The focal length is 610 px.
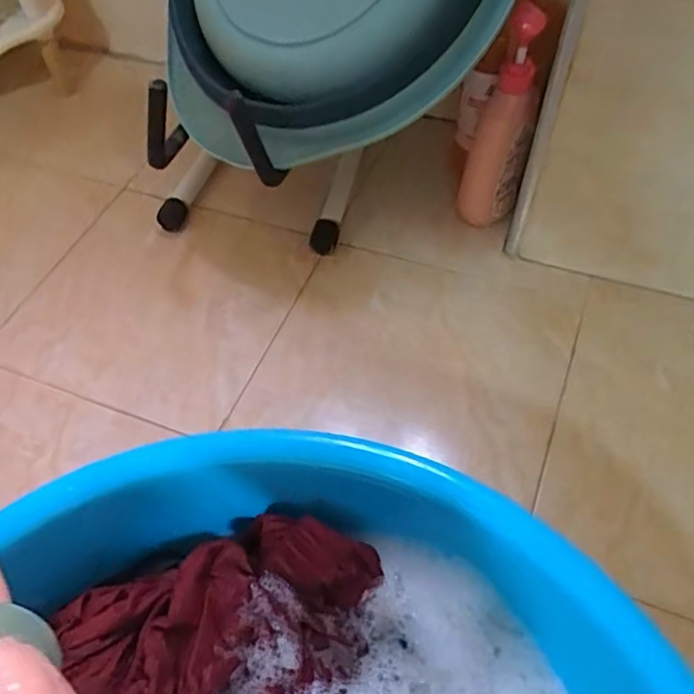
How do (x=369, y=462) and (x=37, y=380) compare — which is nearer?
(x=369, y=462)

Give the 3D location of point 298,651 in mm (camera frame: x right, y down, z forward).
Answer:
(-31, 192, 370)

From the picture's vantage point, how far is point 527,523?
1.152 ft

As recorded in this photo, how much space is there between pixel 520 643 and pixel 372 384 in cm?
30.2

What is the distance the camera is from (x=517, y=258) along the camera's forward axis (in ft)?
2.363

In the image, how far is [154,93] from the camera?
56.5cm

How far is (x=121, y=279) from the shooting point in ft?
2.397

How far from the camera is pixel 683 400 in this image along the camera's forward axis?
0.597 meters

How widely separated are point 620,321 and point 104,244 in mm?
613

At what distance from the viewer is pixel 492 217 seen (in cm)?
73.6

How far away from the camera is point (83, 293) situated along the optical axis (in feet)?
2.362

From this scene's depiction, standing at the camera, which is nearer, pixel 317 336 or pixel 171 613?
pixel 171 613

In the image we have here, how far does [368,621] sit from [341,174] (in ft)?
1.658

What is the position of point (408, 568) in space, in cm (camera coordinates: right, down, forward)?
(4.0, 14.5, 39.3)

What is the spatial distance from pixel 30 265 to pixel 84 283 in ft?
0.299

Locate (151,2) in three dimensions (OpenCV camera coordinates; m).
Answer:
(-0.291, -0.508, 0.923)

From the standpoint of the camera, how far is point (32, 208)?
811mm

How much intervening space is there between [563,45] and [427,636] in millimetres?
511

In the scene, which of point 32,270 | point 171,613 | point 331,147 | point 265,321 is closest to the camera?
point 171,613

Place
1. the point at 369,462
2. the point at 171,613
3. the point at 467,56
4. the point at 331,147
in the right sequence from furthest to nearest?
the point at 331,147 > the point at 467,56 > the point at 369,462 > the point at 171,613

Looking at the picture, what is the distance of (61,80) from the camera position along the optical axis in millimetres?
939

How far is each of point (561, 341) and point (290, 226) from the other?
344mm
